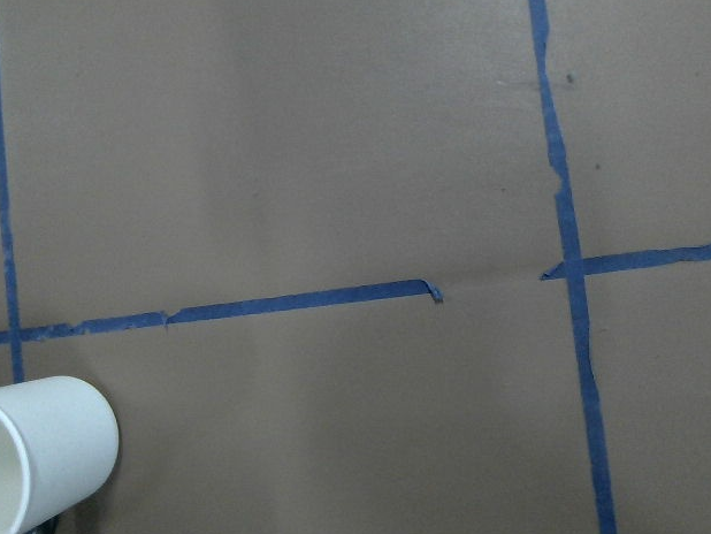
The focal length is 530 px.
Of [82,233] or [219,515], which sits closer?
[219,515]

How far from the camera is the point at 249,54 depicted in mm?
363

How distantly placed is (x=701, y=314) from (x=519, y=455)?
0.13 metres

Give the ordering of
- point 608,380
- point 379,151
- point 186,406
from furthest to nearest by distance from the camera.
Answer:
1. point 186,406
2. point 379,151
3. point 608,380

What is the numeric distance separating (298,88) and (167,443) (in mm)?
259

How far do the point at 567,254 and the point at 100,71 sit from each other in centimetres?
34.9

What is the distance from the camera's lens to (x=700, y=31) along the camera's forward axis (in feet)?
1.00

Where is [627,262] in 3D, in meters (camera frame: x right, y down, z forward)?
(0.158, -0.002, 0.310)

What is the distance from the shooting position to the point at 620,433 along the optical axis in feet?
1.01

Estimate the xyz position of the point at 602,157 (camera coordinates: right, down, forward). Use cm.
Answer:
(14.6, -6.5, 31.4)

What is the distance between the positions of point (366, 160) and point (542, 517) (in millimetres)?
242

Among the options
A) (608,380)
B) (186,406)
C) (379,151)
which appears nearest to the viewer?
(608,380)

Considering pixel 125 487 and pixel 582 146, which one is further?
pixel 125 487

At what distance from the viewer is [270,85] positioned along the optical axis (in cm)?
36.0

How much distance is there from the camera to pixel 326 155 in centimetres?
35.0

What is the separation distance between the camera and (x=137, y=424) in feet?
1.22

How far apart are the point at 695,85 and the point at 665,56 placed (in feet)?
0.08

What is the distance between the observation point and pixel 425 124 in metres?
0.34

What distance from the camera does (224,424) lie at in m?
0.36

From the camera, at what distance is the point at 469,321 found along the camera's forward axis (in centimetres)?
32.7

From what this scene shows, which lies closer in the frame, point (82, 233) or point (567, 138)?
point (567, 138)

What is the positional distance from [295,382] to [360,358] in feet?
0.15

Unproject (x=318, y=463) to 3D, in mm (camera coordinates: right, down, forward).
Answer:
(-24, 127, 345)
